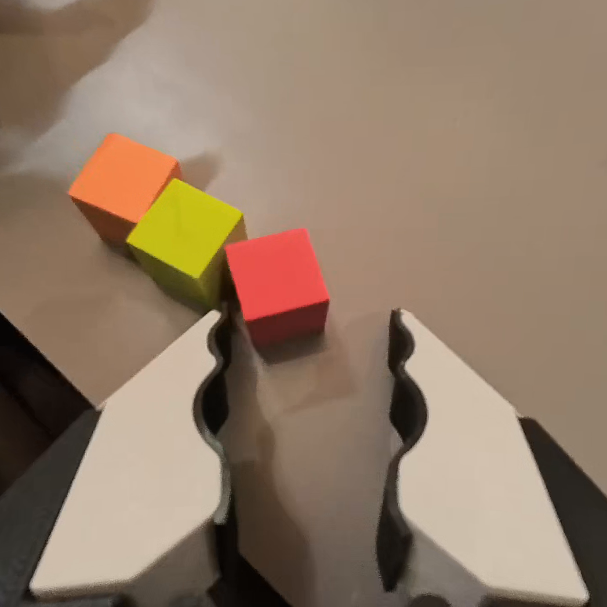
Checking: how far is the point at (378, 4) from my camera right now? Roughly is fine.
about 22 centimeters
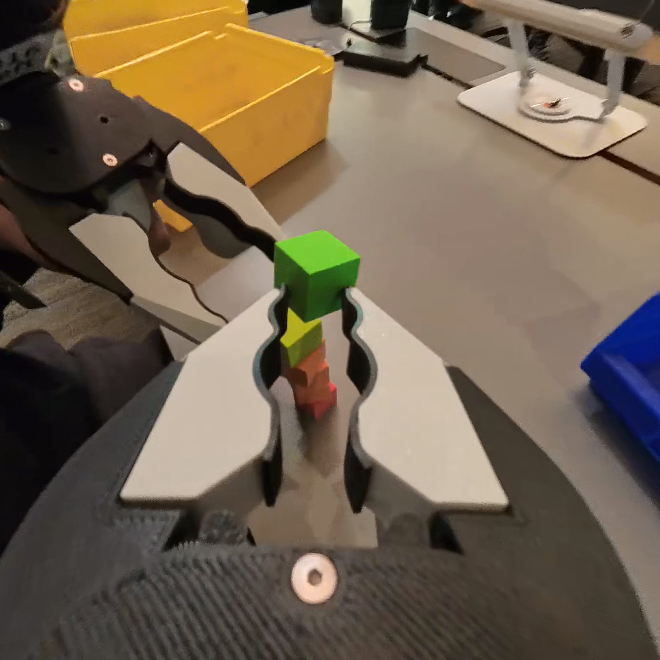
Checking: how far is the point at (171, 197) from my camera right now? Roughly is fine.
about 19 centimeters
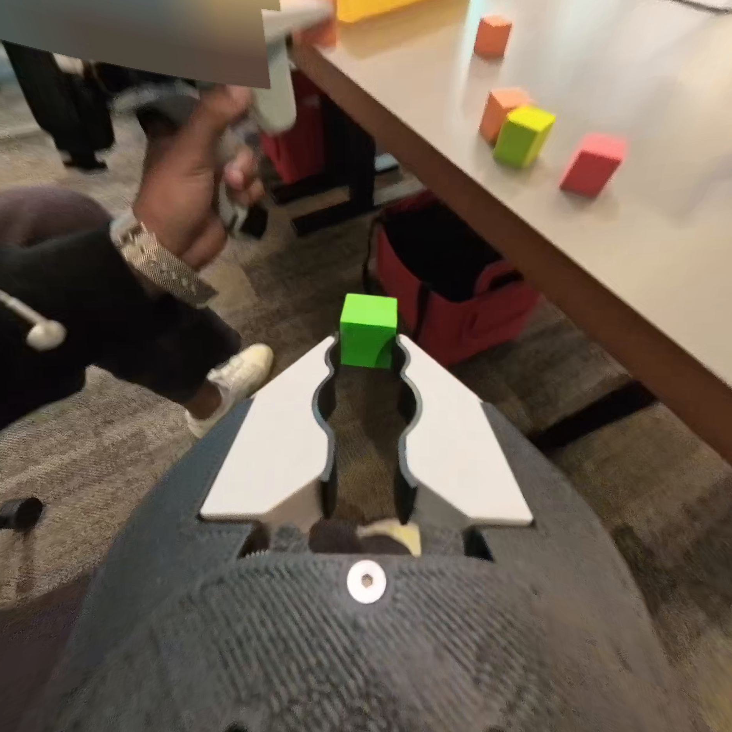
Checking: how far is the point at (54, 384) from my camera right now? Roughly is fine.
about 24 centimeters
